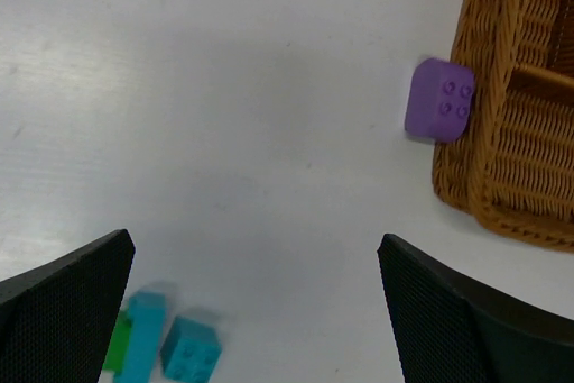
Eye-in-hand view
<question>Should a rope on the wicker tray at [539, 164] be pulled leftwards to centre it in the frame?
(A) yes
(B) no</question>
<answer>A</answer>
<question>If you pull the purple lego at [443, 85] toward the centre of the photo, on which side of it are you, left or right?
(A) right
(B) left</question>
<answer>B</answer>
